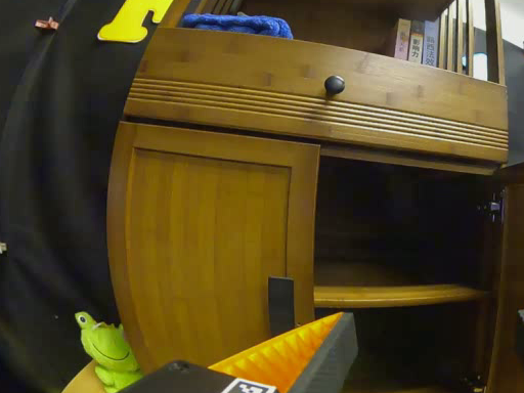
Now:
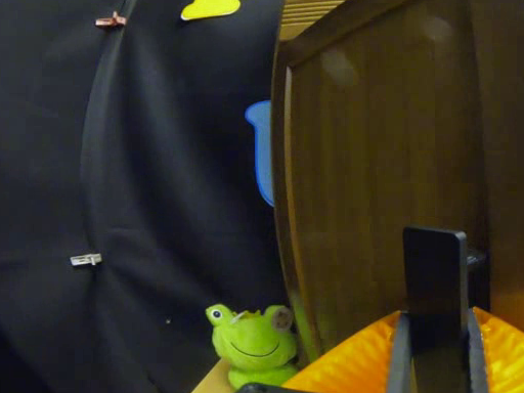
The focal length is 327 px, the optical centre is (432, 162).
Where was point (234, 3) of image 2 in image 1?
[142, 32]
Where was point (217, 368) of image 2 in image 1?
[90, 364]
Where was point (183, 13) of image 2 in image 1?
[100, 33]
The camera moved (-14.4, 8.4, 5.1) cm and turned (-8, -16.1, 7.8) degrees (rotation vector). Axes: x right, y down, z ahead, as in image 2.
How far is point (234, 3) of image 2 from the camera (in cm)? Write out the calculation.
In image 1: (142, 32)
Lens distortion: too large to triangulate
Estimated depth ≈ 68.7 cm
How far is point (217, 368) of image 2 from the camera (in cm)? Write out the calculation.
In image 1: (90, 364)
Lens distortion: too large to triangulate
Estimated depth ≈ 37.4 cm
